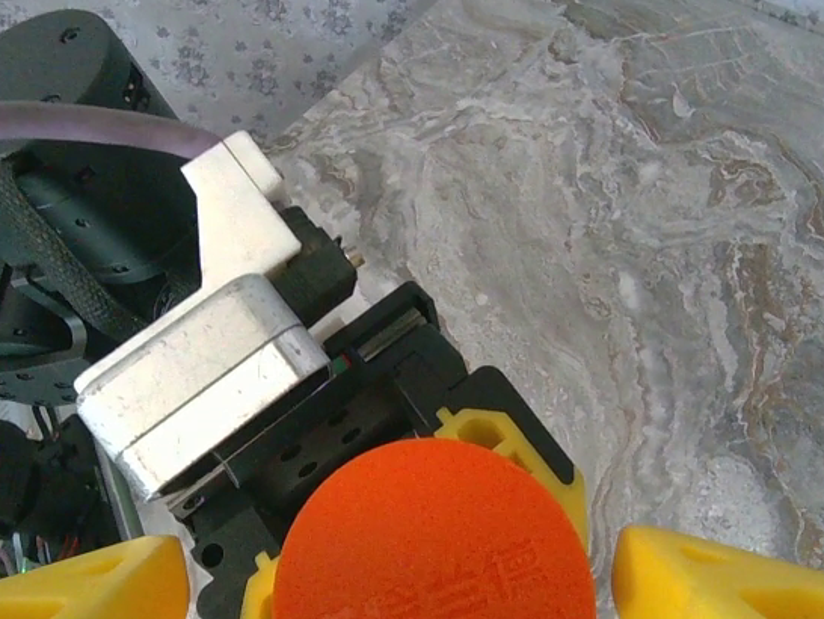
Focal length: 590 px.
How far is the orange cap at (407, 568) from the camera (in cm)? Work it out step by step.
Physical span ≈ 4.7 cm
Opposite edges: (278, 568), (589, 568)
Span in pixels = 589 - 278 = 311 px
Distance = focal length × physical span / span in pixels = 590 × 4.7 / 311 = 8.9 cm
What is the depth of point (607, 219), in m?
0.478
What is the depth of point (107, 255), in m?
0.175
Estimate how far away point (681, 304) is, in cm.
42.6
